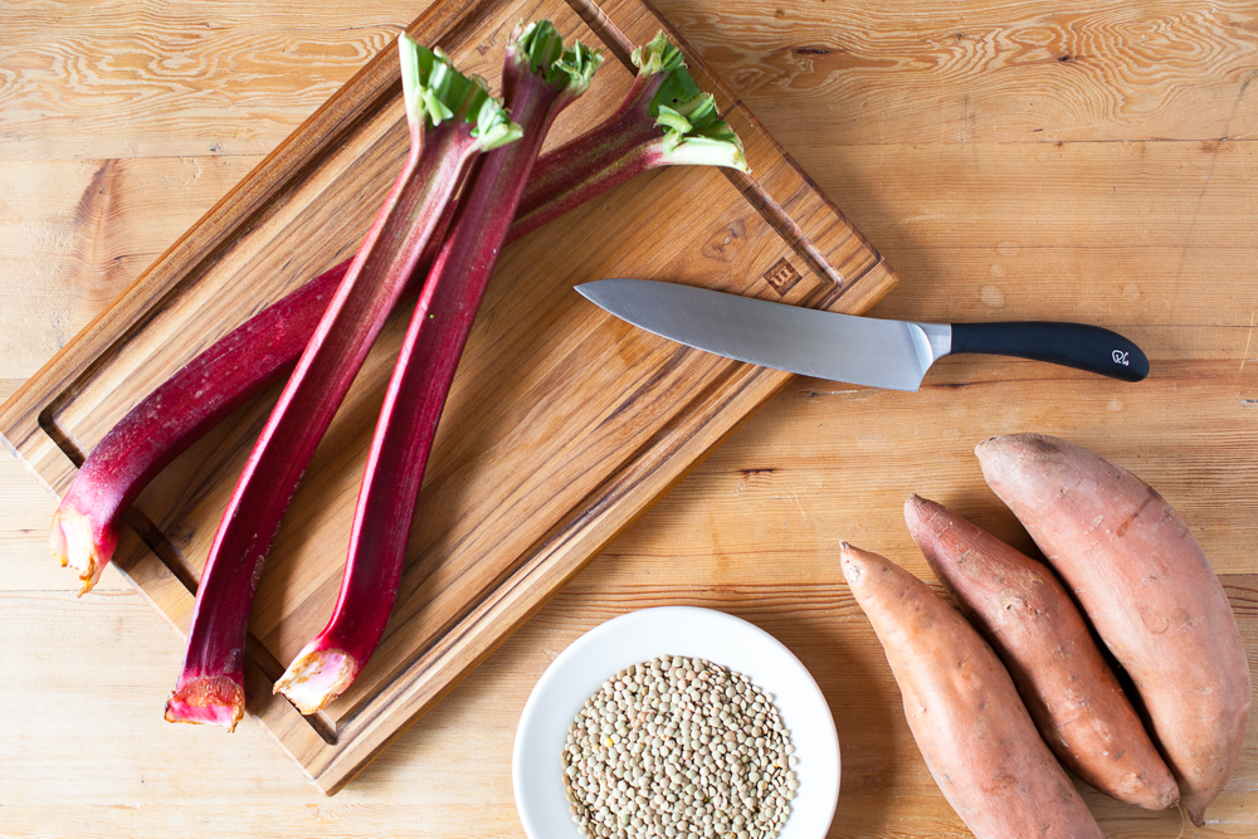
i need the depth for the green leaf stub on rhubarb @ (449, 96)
The camera is 0.454m from the green leaf stub on rhubarb @ (449, 96).

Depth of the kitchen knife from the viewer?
It's about 0.535m away.

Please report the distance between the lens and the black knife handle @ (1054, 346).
0.531m, roughly.

